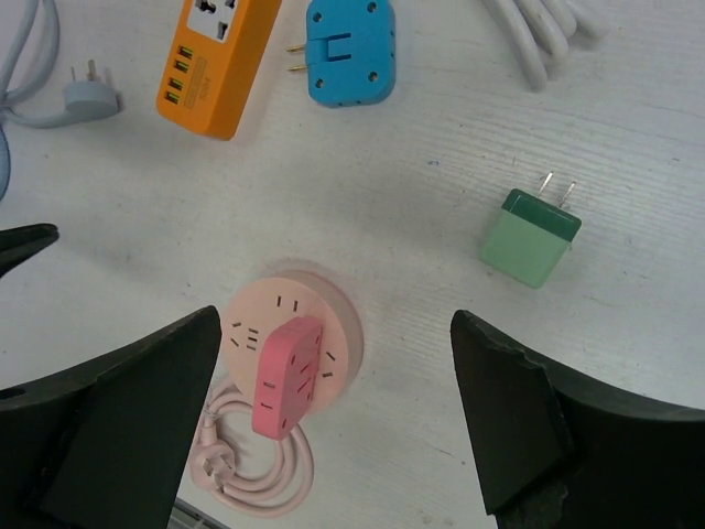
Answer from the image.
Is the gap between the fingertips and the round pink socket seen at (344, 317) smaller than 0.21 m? Yes.
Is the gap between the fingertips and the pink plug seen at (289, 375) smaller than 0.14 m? Yes.
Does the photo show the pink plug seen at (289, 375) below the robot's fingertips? Yes.
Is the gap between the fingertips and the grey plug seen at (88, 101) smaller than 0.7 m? Yes.
